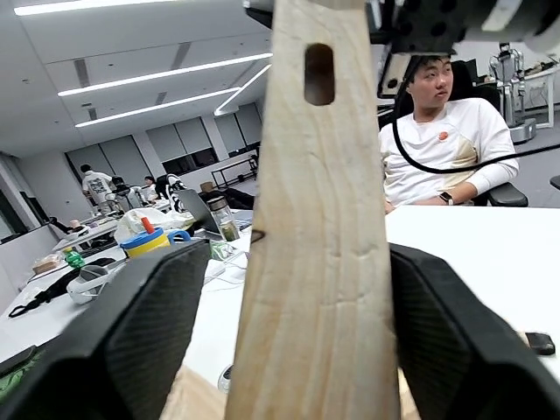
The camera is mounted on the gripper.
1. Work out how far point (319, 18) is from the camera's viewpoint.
about 3.6 inches
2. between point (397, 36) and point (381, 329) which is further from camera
point (397, 36)
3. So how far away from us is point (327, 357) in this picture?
about 2.5 inches
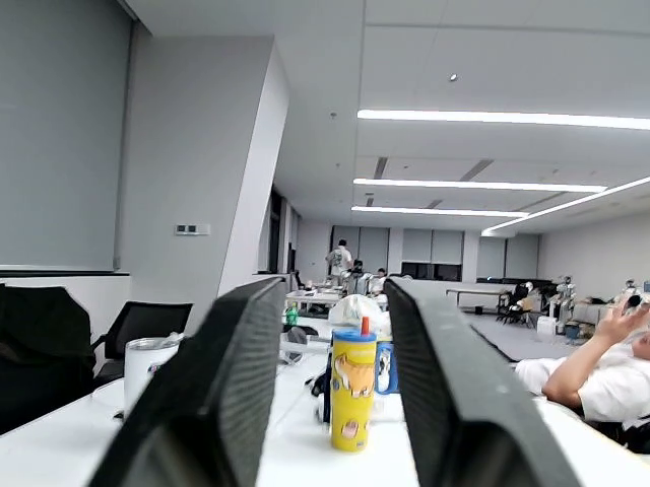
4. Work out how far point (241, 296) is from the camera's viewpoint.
about 3.0 inches
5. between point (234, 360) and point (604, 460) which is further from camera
point (604, 460)
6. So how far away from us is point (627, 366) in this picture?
about 41.3 inches
